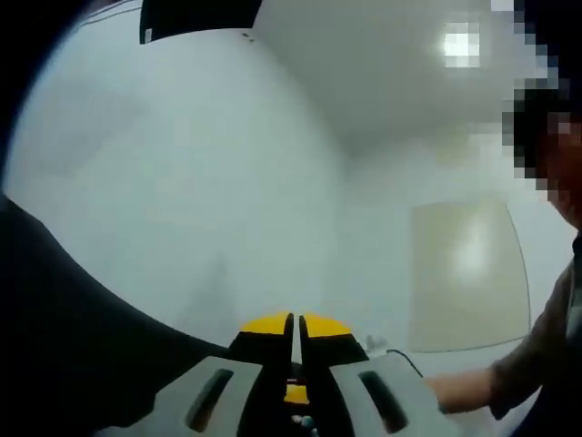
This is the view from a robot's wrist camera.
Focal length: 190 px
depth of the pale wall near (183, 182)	55.7 centimeters
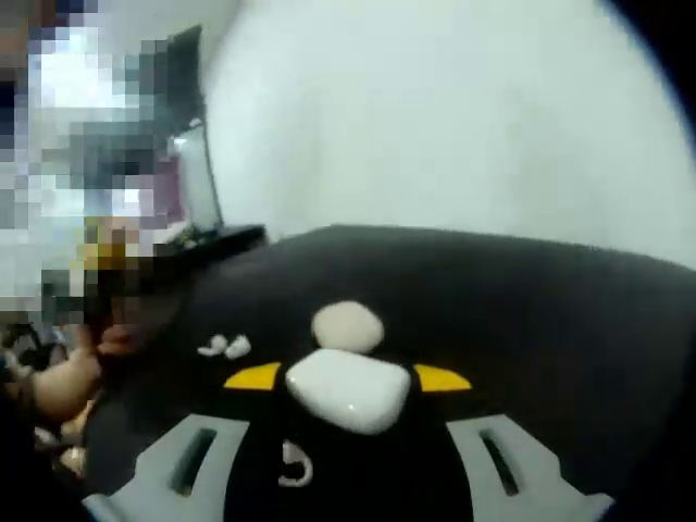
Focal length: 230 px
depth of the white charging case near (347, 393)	8.3 centimeters
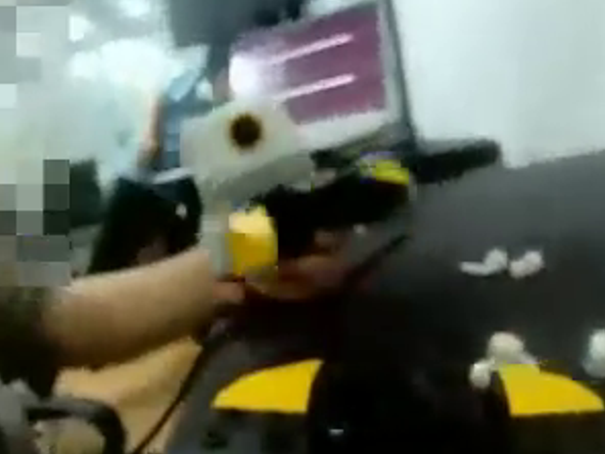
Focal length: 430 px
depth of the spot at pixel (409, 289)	29.2 centimeters
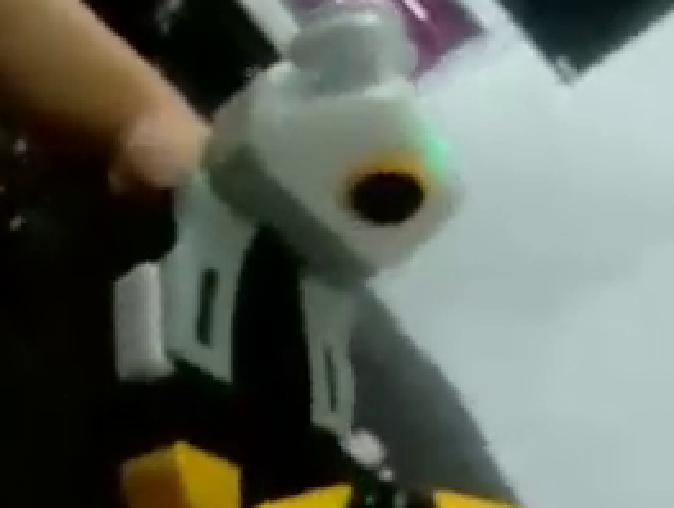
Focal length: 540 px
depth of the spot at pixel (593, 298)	82.2 centimeters
